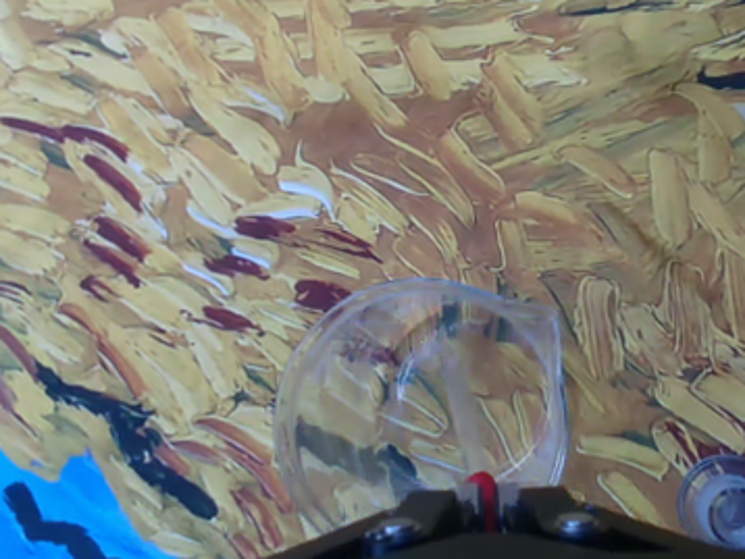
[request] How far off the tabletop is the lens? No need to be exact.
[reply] 38 centimetres
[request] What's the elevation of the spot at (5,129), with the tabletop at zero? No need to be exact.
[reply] 0 centimetres
